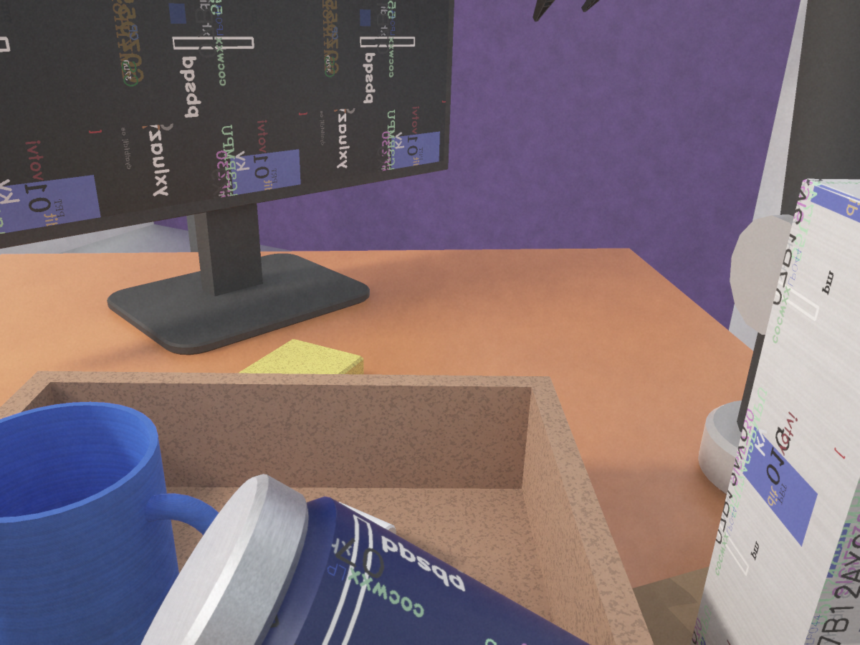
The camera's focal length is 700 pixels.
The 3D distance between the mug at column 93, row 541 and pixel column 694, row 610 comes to 0.281m.
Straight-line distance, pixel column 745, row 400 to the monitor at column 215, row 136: 0.488m.
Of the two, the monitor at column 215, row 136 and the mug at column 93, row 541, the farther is the monitor.
